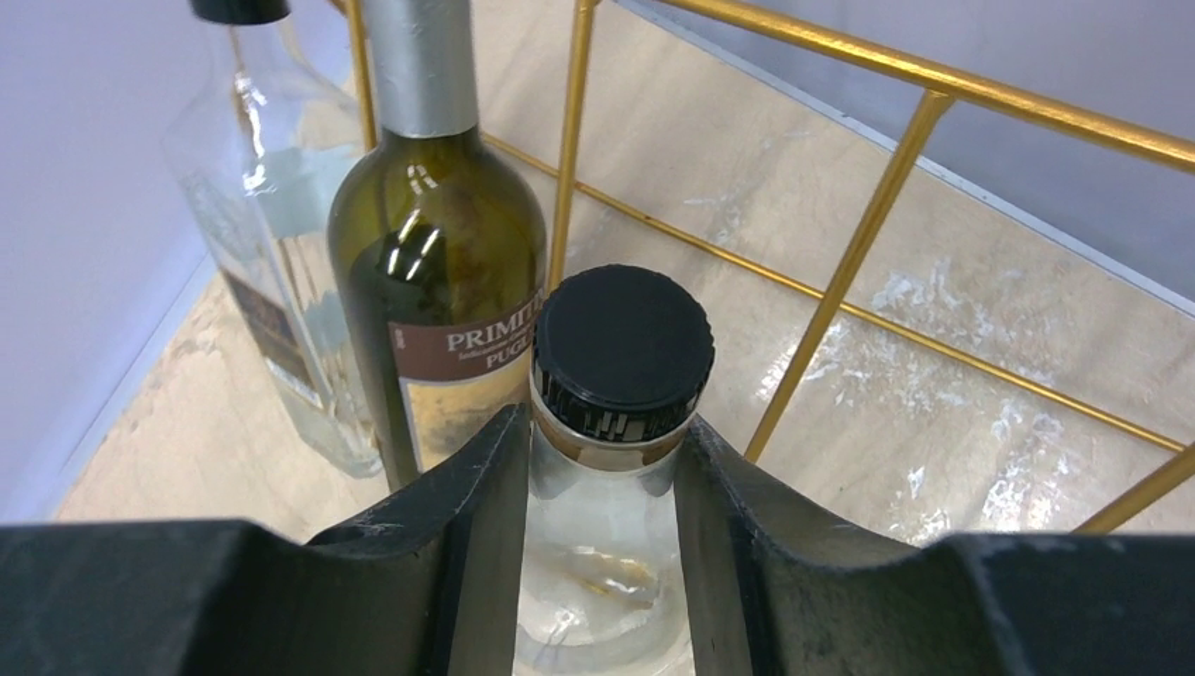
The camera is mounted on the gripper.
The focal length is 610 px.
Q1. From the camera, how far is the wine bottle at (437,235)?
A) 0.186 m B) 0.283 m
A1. A

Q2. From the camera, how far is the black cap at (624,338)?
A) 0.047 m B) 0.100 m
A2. B

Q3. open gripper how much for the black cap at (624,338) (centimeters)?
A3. 2.9 cm

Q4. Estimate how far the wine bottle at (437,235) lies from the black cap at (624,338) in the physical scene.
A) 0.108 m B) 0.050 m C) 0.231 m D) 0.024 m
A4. A

